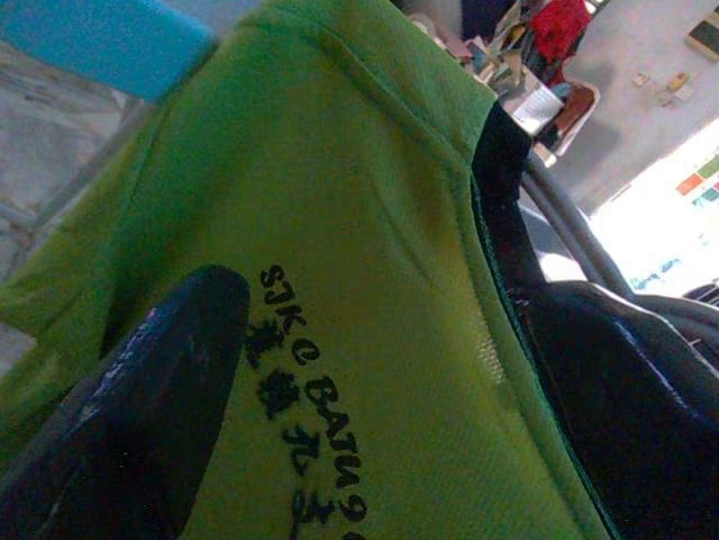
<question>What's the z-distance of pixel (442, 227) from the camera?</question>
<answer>124 mm</answer>
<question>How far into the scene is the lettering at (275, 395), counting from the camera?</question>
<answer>165 mm</answer>
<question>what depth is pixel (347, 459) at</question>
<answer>150 mm</answer>
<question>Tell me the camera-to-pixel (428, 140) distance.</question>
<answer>126 mm</answer>
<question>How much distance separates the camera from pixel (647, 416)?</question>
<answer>65 mm</answer>
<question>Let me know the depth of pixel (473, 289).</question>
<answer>116 mm</answer>
